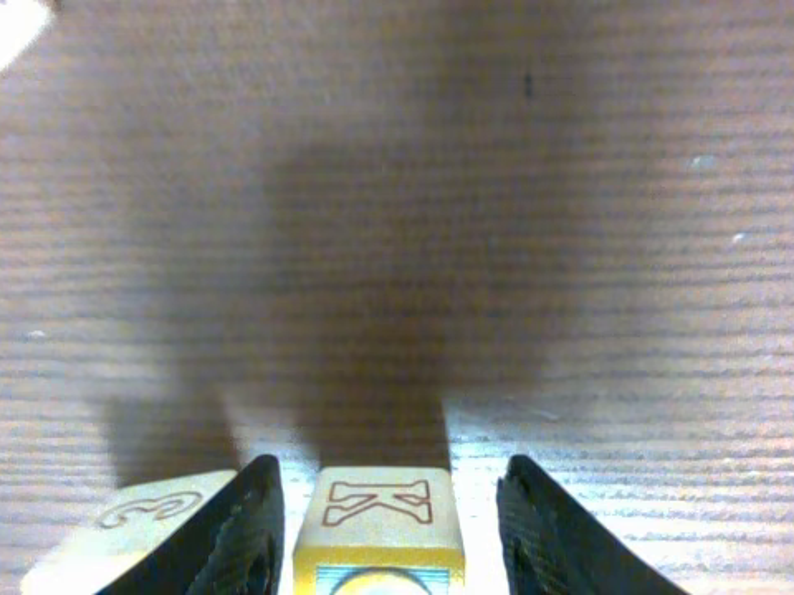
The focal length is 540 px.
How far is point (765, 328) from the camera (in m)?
0.112
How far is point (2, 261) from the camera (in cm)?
11.6
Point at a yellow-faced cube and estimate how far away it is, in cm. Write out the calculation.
Position in the image: (379, 542)
Opposite edges: (301, 531), (459, 531)
Apparent span = 459 - 301 = 158 px
Physical span ≈ 2.7 cm
Distance from the camera = focal length * physical span / apparent span = 540 * 2.7 / 158 = 9.2 cm
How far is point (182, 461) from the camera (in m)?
0.121
